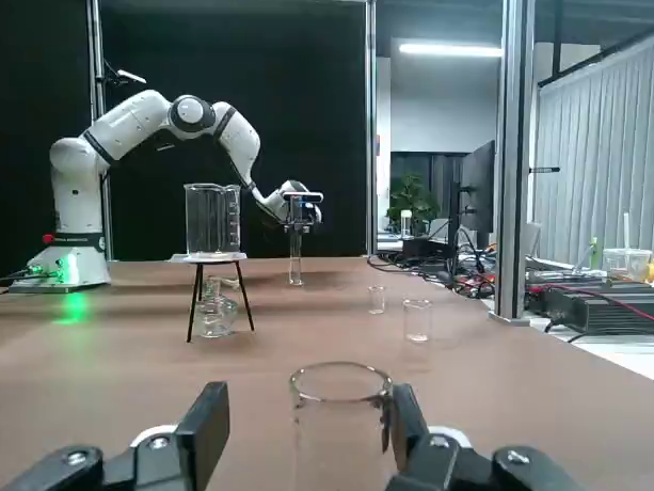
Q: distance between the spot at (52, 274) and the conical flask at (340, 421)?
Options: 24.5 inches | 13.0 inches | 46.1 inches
46.1 inches
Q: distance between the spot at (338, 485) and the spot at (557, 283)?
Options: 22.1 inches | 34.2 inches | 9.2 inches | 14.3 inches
34.2 inches
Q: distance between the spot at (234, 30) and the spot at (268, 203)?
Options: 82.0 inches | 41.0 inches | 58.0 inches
41.0 inches
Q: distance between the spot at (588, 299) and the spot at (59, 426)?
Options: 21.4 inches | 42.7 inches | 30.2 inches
30.2 inches
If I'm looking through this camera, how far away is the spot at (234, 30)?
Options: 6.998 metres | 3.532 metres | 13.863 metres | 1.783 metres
1.783 metres
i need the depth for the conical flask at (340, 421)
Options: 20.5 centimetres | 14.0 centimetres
14.0 centimetres
